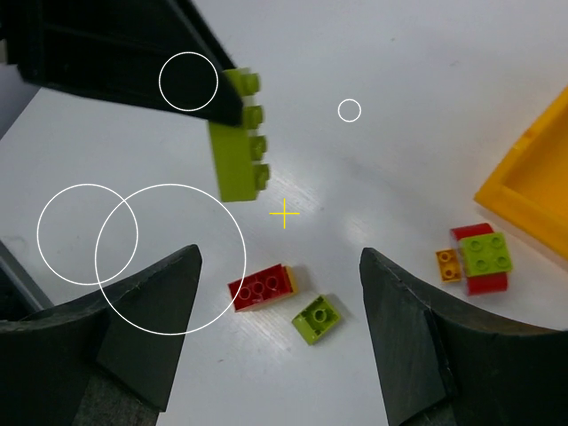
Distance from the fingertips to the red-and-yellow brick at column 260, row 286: twenty-three centimetres.
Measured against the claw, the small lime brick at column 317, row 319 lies right.
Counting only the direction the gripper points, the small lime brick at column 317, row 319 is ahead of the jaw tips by six centimetres.
